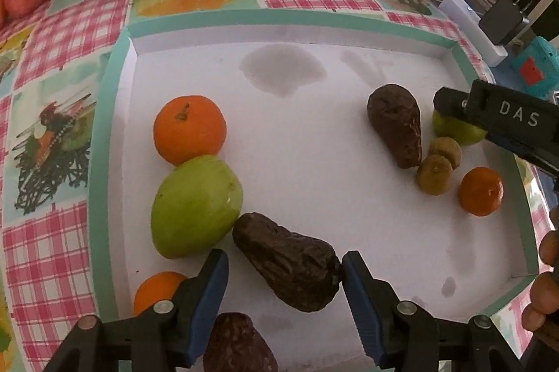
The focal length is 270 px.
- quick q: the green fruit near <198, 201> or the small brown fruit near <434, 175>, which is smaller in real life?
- the small brown fruit
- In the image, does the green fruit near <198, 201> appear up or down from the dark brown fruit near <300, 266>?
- up
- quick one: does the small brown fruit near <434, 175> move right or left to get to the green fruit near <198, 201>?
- left
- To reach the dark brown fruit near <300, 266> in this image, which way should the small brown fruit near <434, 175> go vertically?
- down
